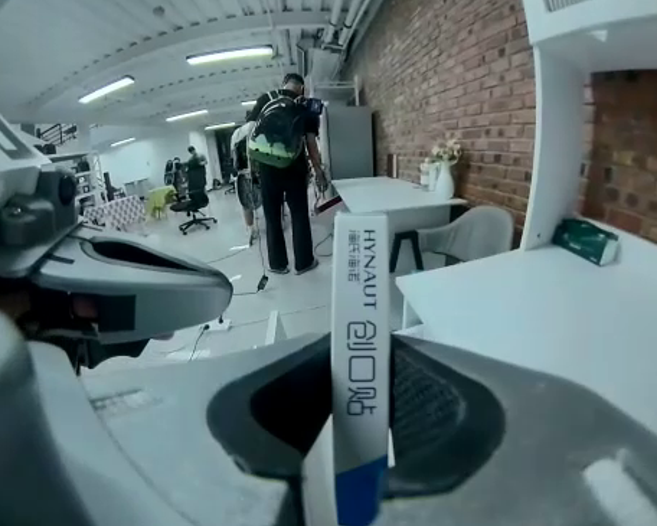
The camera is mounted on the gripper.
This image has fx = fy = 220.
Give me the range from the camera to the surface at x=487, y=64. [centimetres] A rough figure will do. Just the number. 55
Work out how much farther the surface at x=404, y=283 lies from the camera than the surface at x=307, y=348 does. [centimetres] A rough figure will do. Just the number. 32
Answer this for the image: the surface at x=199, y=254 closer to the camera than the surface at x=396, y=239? No.
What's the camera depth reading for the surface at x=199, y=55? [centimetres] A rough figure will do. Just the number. 194
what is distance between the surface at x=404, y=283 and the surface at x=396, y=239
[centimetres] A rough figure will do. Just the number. 59
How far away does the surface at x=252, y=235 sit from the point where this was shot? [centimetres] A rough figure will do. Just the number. 288
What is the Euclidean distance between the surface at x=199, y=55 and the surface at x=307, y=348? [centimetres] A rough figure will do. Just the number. 373
